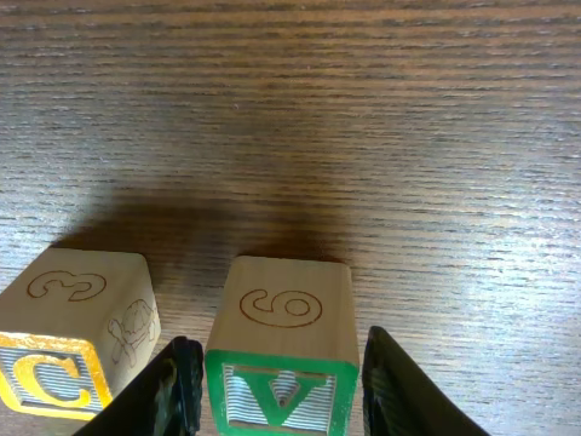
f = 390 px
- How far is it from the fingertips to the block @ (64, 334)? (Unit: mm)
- 45 mm
